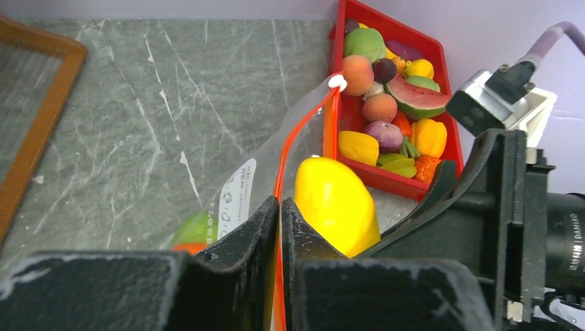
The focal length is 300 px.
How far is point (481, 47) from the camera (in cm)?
66.0
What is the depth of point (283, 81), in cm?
59.6
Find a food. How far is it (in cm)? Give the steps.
Location: (356, 65)
Endpoints: (358, 55), (358, 95)
Size in pixels = 95 − 55 = 40 px
Actual size ≈ 7.7 cm
Distance = focal length × actual size ÷ size in pixels = 300 × 7.7 ÷ 40 = 57.8 cm
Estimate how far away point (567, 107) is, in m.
0.558
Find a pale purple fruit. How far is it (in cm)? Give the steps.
Location: (383, 130)
Endpoints: (375, 121), (397, 149)
Size in pixels = √((397 − 375)² + (149 − 121)²) = 36 px
Actual size ≈ 6.7 cm
Distance = focal length × actual size ÷ size in pixels = 300 × 6.7 ÷ 36 = 55.8 cm
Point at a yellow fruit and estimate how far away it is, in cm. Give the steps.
Location: (419, 68)
Endpoints: (405, 67), (433, 69)
Size in pixels = √((433 − 405)² + (69 − 67)²) = 28 px
Actual size ≈ 6.7 cm
Distance = focal length × actual size ÷ size in pixels = 300 × 6.7 ÷ 28 = 71.8 cm
